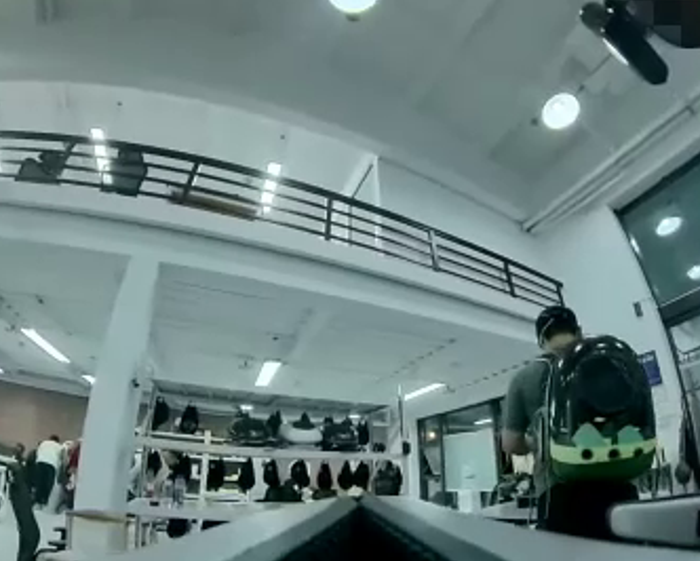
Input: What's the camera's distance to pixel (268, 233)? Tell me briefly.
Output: The camera is 2.50 meters from pixel (268, 233).
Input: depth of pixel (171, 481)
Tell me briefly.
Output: I'd say 1.62 meters.
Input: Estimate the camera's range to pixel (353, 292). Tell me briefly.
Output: The camera is 2.70 meters from pixel (353, 292).
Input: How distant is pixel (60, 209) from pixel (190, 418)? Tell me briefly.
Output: About 1.95 meters, straight-line.
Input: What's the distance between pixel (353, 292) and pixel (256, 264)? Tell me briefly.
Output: I get 0.83 meters.
